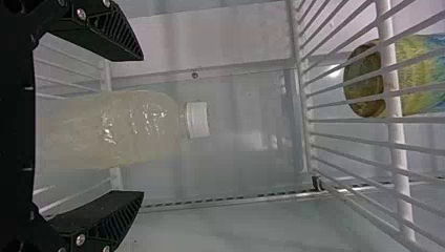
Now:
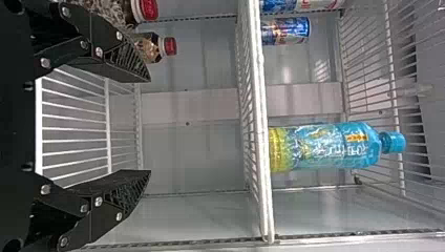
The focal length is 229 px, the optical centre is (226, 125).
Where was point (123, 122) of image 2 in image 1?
[75, 75]
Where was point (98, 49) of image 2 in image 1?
moved
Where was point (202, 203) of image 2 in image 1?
[240, 228]
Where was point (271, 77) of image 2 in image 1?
out of view
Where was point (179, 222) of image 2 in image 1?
out of view
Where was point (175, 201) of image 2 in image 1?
[183, 222]
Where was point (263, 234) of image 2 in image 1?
out of view
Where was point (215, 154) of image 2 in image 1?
[248, 128]
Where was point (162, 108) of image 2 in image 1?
[146, 46]
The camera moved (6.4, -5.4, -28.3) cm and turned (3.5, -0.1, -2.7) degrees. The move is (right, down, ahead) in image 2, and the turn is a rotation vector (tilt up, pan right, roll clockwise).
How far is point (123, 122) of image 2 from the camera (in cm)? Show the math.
Same point in image 1: (75, 75)
Lens distortion: small
Corrected for the turn = (75, 75) rotated by (-3.5, 0.1, 2.7) degrees = (80, 83)
Shift in x = 80 − 123 = -43 px
Pixels from centre = 80 − 226 = -146 px
Depth = (focal length × move right − pixels from centre × move ahead) / shift = (229 × 6.4 − (-146) × (-28.3)) / (-43) = (1465.6 − 4131.8) / (-43) = -2666.2 / (-43) = 62.0 cm
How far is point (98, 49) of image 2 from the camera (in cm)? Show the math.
Same point in image 1: it moved, so can't triangulate
Estimated depth ≈ 12.4 cm
